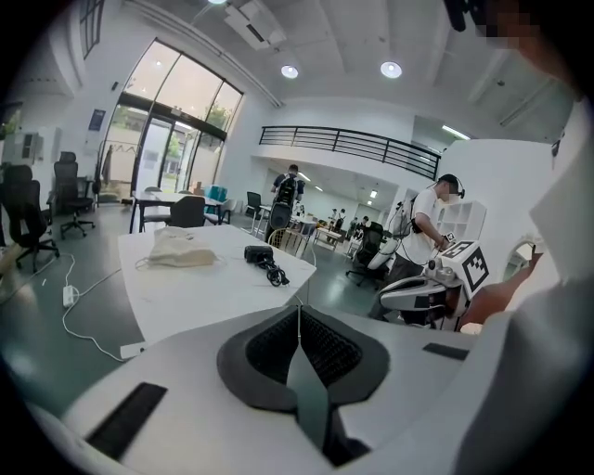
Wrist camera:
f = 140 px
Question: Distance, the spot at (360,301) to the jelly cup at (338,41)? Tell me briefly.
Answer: This image doesn't seem to have a jelly cup in it.

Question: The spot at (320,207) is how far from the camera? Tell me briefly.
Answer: 20.5 ft from the camera.

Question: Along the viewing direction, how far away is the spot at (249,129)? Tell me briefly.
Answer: Somewhere near 14.6 ft.

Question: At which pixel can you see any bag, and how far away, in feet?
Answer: (179,249), 1.4 ft

